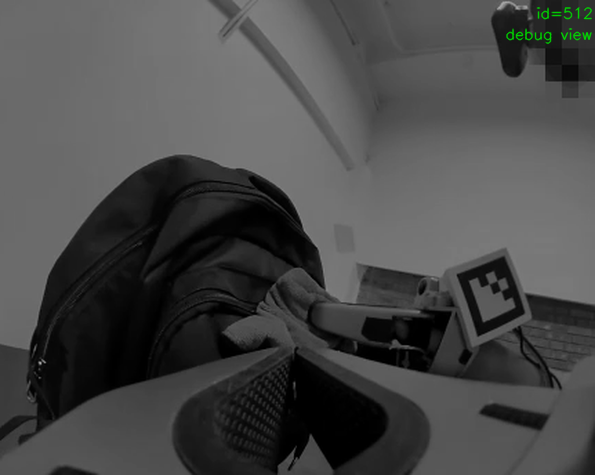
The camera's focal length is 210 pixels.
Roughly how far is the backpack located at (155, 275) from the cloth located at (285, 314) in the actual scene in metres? 0.118 m
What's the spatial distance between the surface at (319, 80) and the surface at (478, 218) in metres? 1.357 m
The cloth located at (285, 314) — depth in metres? 0.190 m
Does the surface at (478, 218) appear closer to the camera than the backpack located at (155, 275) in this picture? No
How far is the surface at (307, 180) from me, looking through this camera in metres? 1.202 m
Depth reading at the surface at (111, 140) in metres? 0.438 m
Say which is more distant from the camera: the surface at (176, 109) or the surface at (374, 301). The surface at (374, 301)
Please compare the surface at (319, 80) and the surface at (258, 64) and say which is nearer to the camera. The surface at (258, 64)
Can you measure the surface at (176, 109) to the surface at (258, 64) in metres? 0.496 m
